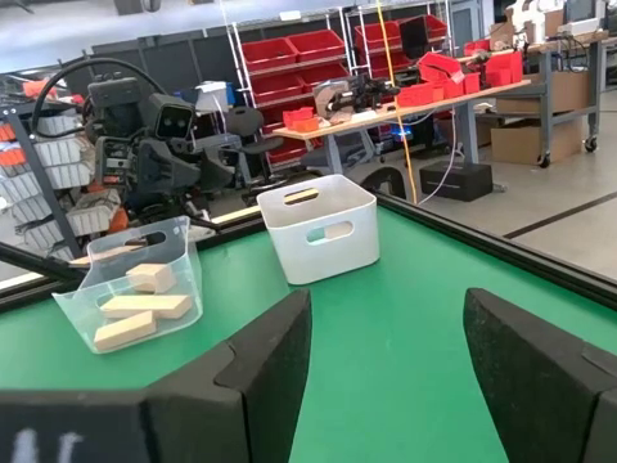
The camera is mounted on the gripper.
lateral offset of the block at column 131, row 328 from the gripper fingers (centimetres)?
left: 23.9 cm
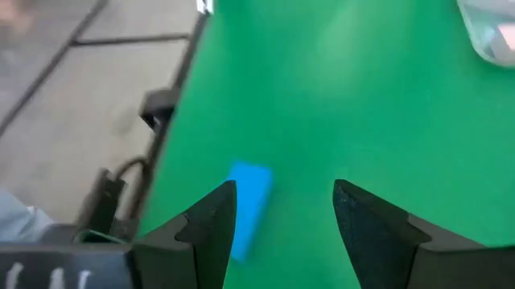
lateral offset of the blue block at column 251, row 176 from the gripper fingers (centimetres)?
left: 1.6 cm
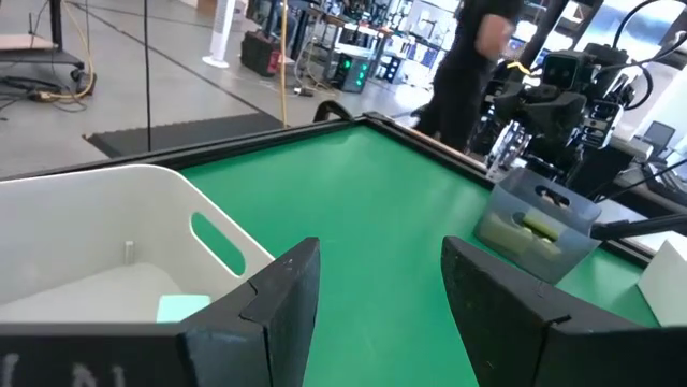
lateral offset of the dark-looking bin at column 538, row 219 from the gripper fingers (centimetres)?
right: 22.6 cm
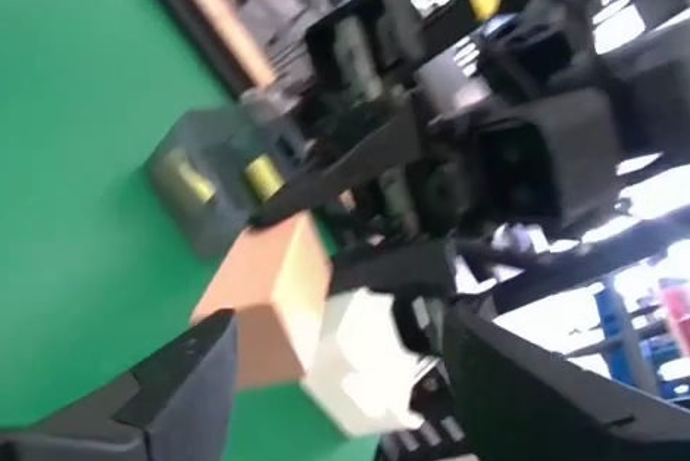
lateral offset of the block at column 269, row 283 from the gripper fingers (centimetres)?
left: 1.8 cm
